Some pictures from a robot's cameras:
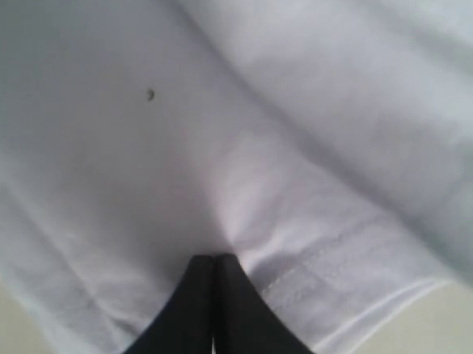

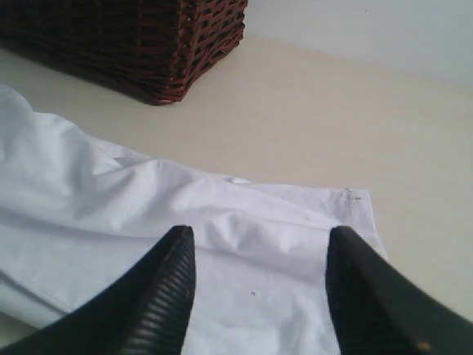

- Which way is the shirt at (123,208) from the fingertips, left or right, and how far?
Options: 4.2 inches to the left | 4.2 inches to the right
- 4.2 inches to the left
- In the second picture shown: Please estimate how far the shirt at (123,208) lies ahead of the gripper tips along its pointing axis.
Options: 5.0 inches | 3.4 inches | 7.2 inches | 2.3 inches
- 7.2 inches
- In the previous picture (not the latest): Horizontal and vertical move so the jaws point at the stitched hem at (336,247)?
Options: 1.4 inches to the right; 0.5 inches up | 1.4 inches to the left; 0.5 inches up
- 1.4 inches to the right; 0.5 inches up
